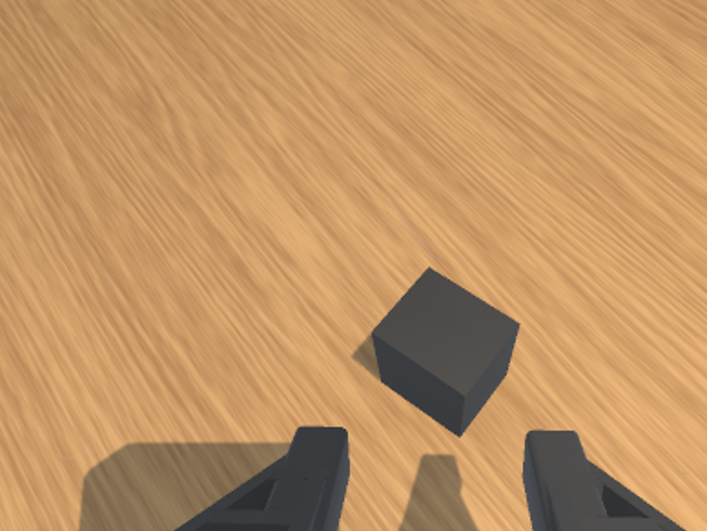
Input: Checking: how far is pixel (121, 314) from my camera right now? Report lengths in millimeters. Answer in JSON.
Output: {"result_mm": 221}
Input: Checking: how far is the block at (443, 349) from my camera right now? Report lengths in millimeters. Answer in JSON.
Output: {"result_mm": 160}
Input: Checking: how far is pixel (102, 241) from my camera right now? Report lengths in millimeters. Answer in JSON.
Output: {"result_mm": 240}
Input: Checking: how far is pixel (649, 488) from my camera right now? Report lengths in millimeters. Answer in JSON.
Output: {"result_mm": 166}
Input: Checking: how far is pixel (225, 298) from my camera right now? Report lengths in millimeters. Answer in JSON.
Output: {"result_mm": 220}
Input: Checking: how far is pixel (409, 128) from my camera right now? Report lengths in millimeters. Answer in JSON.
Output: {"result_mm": 256}
